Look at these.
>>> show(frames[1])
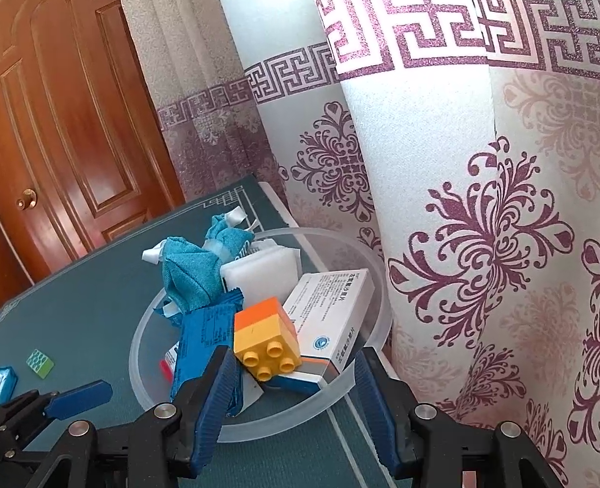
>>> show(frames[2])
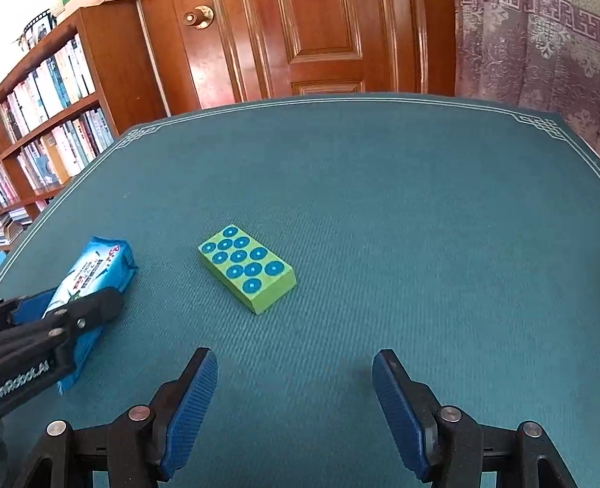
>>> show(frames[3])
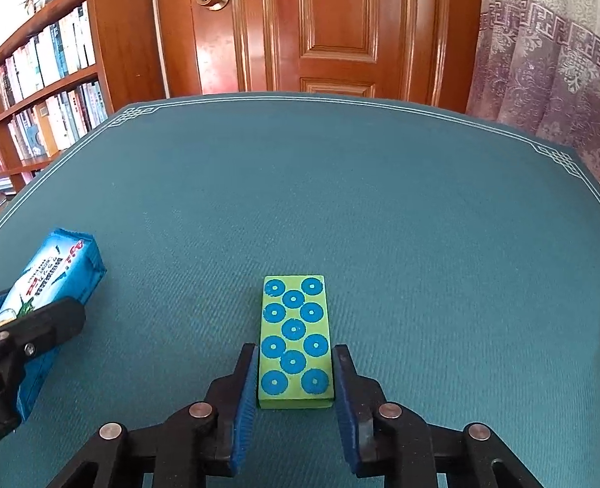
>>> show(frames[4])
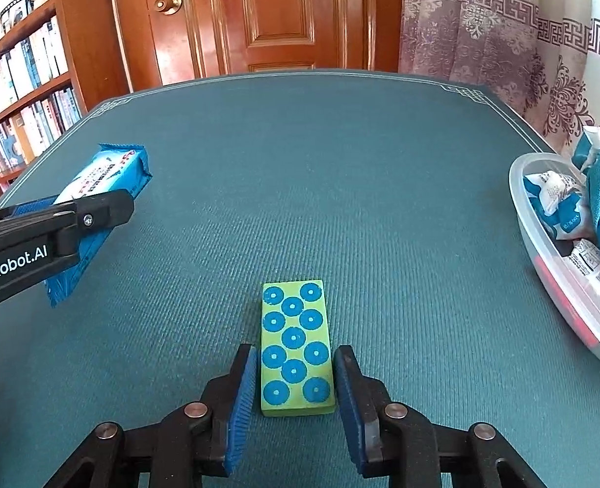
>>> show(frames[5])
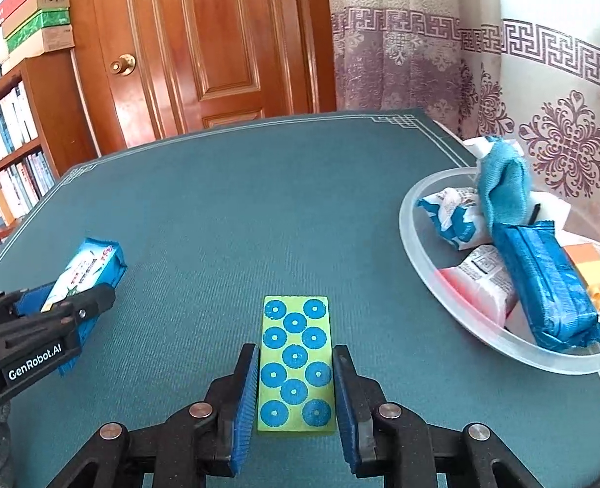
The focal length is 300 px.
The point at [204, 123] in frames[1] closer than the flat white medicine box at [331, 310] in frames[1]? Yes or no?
no
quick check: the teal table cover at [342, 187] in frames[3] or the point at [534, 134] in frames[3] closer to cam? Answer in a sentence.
The teal table cover at [342, 187] in frames[3] sits closer.
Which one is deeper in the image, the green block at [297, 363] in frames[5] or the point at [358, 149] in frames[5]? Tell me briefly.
Farther: the point at [358, 149] in frames[5]
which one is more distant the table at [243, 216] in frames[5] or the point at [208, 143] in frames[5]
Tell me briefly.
Probably the point at [208, 143] in frames[5].
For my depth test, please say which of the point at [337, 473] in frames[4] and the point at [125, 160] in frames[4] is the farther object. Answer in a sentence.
The point at [125, 160] in frames[4] is more distant.
